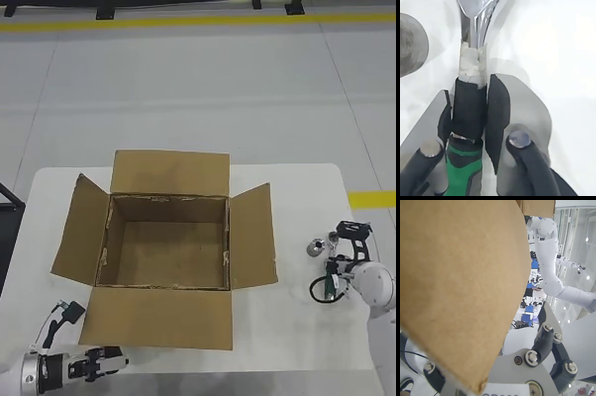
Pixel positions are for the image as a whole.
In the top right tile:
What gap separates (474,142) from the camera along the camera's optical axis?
0.118 meters

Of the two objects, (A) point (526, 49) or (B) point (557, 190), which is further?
(A) point (526, 49)

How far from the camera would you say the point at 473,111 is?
11.3cm

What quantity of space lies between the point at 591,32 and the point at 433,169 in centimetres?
11.0

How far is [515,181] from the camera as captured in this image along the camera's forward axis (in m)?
0.085

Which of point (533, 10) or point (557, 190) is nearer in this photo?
point (557, 190)

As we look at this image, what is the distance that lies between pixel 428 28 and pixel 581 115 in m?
0.111

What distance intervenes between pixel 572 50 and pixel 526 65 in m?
0.028

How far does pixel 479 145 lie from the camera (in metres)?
0.120

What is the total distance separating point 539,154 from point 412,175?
0.147 feet

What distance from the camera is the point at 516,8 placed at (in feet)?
0.404

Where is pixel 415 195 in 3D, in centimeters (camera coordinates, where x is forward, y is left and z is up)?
(7.0, 2.6, -3.1)

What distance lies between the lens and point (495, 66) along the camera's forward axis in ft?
0.444

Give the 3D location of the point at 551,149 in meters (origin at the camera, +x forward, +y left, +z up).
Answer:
(0.152, -0.035, -0.035)

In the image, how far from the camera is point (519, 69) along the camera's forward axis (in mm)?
135

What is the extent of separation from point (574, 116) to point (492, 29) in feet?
0.246

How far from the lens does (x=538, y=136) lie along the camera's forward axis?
0.096m

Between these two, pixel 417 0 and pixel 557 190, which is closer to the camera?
pixel 557 190

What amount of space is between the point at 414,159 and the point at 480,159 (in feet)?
0.168

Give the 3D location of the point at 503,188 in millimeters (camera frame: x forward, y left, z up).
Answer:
(91, -2, -36)

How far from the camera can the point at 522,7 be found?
123 millimetres
